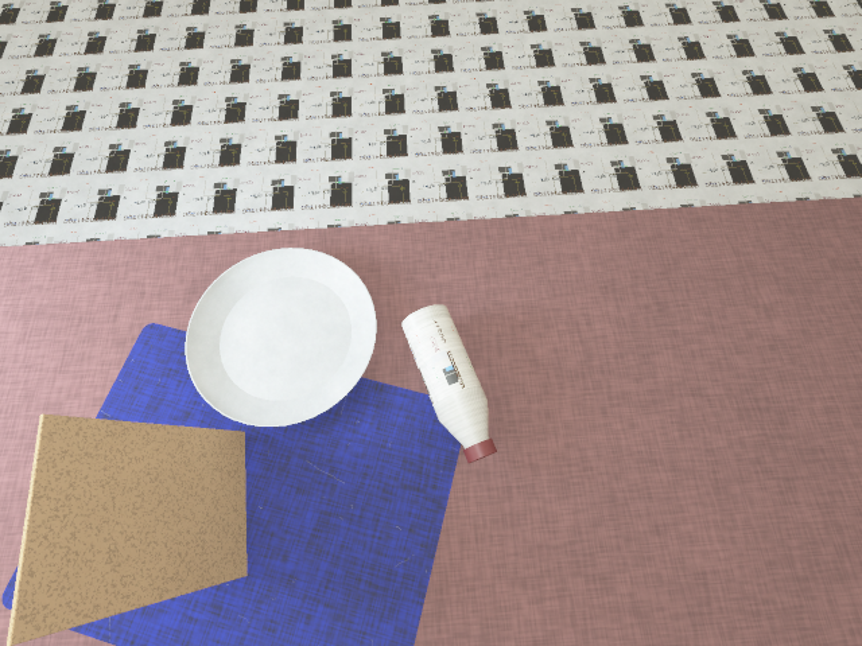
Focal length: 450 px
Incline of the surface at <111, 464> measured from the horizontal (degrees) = 68
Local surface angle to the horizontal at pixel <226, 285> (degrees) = 30
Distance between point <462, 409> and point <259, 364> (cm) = 23
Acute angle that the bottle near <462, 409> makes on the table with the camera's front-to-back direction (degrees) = 21
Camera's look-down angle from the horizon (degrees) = 69
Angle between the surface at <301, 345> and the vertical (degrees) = 90
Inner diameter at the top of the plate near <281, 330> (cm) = 20
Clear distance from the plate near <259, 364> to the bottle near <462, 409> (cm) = 3
